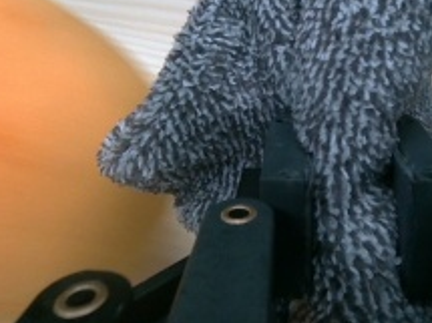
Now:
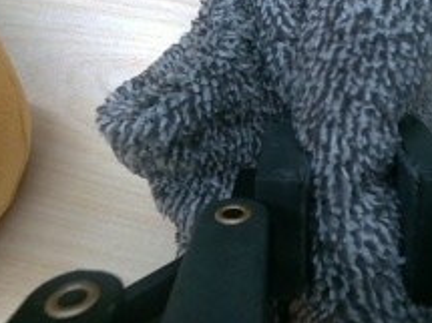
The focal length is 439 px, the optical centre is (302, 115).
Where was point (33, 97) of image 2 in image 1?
hidden
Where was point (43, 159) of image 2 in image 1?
hidden
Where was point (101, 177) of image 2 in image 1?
hidden
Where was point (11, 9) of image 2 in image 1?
hidden
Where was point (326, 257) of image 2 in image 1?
moved
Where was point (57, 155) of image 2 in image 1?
hidden
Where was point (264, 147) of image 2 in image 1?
on the gripper
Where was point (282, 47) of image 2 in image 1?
moved
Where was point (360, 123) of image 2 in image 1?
moved
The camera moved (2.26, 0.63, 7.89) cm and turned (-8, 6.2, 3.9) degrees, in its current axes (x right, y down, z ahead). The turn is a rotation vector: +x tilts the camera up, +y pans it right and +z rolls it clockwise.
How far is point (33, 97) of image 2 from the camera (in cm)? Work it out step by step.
Match in image 1: hidden, so can't triangulate
Estimated depth: about 16.7 cm
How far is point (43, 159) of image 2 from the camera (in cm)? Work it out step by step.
Match in image 1: hidden, so can't triangulate
Estimated depth: about 15.8 cm
